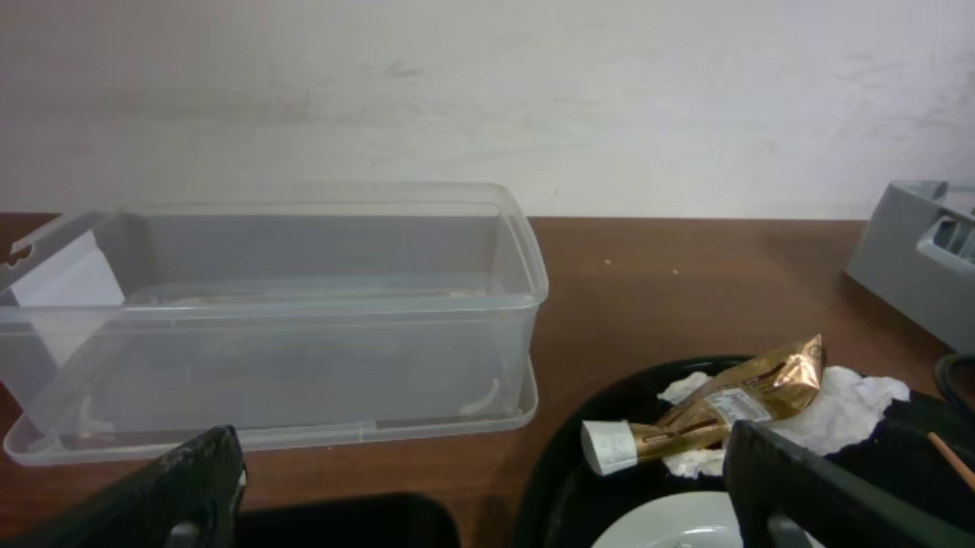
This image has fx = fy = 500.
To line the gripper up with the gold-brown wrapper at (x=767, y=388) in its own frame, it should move 0.17 m right and 0.12 m down.
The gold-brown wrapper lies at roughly 0.30 m from the camera.
